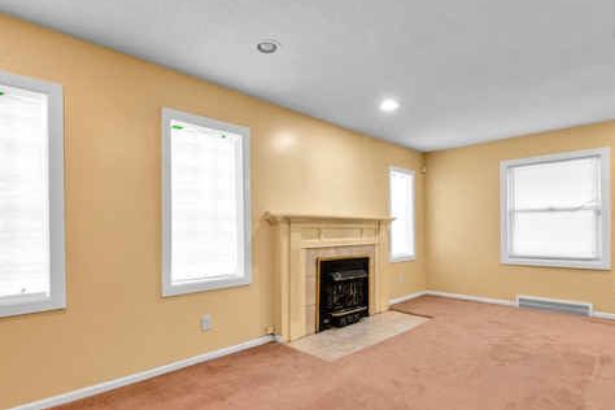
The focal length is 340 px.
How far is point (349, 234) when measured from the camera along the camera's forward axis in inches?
173

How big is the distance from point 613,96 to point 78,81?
495cm

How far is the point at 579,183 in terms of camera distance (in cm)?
480

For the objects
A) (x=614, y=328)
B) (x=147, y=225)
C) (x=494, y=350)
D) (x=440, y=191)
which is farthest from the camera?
(x=440, y=191)

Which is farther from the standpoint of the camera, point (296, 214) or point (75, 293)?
point (296, 214)

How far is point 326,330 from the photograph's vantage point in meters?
3.87

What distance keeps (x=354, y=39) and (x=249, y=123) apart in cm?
138

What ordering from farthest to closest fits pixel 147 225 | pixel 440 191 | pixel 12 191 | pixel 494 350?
1. pixel 440 191
2. pixel 494 350
3. pixel 147 225
4. pixel 12 191

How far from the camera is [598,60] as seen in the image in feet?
9.68

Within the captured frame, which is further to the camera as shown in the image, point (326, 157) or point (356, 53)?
point (326, 157)

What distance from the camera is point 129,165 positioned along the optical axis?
263 centimetres

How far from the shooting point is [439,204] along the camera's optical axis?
6063 mm

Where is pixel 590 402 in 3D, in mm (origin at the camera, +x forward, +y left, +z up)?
(2312, -1906, -1343)

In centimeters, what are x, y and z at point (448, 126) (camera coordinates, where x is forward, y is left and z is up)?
(473, -186, 103)

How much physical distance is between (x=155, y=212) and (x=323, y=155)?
2278 mm

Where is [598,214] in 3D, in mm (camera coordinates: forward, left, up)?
(4618, -3760, -147)

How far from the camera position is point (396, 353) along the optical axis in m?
3.19

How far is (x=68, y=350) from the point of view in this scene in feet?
7.27

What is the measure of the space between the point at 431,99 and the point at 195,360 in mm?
3488

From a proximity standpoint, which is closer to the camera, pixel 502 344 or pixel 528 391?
pixel 528 391

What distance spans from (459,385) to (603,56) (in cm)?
281

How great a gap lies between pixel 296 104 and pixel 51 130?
7.56 ft

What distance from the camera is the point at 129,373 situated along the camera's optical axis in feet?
8.15
